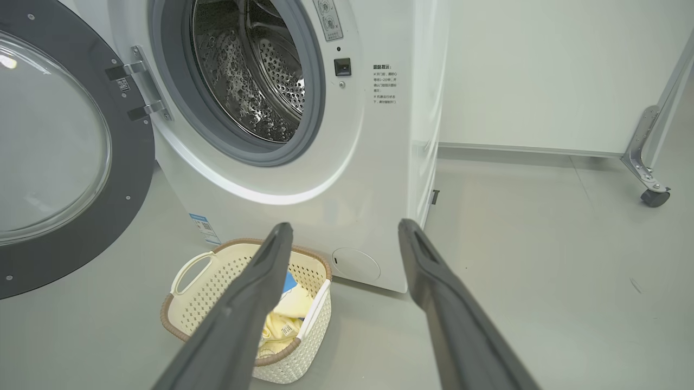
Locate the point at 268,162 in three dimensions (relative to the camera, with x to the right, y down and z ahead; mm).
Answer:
(-145, -60, 513)

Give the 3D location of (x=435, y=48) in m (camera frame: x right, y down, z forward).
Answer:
(0.149, -0.238, 0.438)

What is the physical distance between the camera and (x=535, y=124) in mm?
868

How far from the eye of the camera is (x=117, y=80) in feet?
1.48

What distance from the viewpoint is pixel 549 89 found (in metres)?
0.80

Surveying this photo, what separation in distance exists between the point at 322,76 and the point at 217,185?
0.36 m

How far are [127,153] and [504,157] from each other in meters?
1.14

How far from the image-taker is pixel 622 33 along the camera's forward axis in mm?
670

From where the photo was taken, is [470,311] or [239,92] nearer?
[470,311]

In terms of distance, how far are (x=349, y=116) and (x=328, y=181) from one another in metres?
0.12

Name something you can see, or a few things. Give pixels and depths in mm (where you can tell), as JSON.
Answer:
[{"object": "caster", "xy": [653, 195]}, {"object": "basket", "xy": [178, 324], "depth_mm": 481}, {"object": "white wall panel", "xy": [543, 82], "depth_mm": 796}, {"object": "clothes", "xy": [281, 320], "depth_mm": 469}]

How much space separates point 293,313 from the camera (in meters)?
0.47

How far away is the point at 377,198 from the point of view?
0.44 m

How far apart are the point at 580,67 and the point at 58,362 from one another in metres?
1.52

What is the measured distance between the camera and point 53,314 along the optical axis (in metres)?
0.66

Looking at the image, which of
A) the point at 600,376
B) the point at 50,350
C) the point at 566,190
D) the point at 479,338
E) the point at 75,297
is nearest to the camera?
the point at 479,338

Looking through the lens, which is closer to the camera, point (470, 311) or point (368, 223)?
point (470, 311)

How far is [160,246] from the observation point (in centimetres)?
83.8
